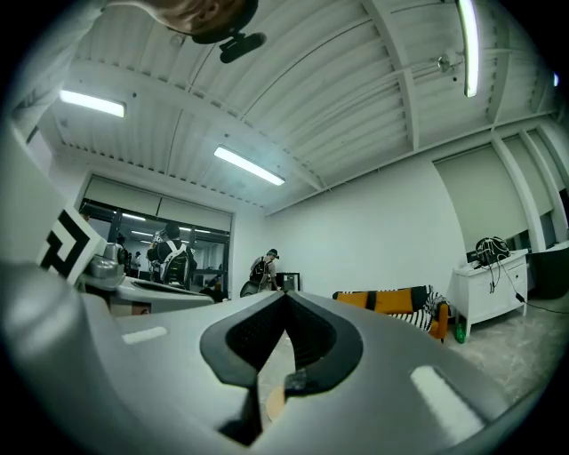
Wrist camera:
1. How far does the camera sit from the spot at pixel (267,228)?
Depth: 377.8 cm.
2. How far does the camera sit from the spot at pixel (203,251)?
Depth: 272.6 cm.
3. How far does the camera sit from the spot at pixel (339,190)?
Depth: 251.8 cm.
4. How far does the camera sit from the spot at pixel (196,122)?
Depth: 128.0 cm.
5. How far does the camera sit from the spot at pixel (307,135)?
Depth: 165.1 cm.
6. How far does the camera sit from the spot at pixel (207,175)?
Depth: 233.0 cm.
